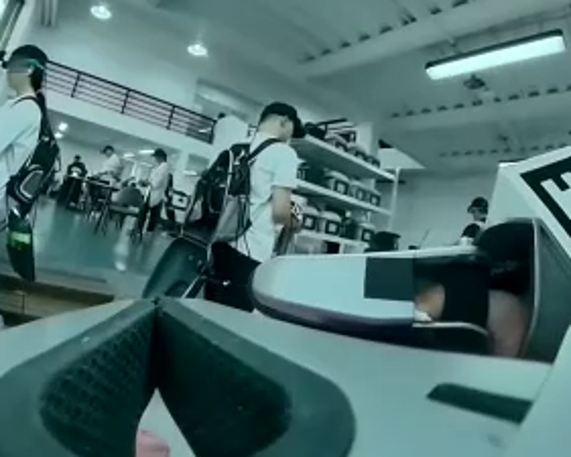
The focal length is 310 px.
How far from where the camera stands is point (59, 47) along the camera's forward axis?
10.512ft

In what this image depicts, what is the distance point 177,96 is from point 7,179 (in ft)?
12.678

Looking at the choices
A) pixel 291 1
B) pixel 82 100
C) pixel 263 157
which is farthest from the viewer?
pixel 82 100

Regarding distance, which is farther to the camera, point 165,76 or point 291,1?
point 165,76

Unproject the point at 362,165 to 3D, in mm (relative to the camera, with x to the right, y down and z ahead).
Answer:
(923, -705, 3802)

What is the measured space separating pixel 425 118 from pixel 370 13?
7.581ft

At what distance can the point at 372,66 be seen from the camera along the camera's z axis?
3.421m

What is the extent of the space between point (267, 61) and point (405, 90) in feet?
6.214

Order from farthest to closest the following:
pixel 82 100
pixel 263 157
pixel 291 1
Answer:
pixel 82 100 > pixel 291 1 > pixel 263 157

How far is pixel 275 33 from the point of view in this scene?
9.773 ft

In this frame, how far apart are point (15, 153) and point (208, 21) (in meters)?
2.452

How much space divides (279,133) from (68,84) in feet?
12.818

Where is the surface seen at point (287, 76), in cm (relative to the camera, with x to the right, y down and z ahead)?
(11.7, -175.7, 346.9)

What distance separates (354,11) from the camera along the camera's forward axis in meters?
2.538

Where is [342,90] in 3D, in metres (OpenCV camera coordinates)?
(0.851, -1.781, 4.080)

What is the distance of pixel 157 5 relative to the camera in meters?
2.155

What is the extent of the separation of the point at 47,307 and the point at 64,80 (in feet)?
11.950

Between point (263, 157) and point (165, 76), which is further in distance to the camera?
point (165, 76)

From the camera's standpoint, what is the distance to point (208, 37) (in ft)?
8.681

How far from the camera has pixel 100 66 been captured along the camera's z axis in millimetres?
3606

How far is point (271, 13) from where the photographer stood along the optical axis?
103.28 inches

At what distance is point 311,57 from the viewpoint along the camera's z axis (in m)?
3.471
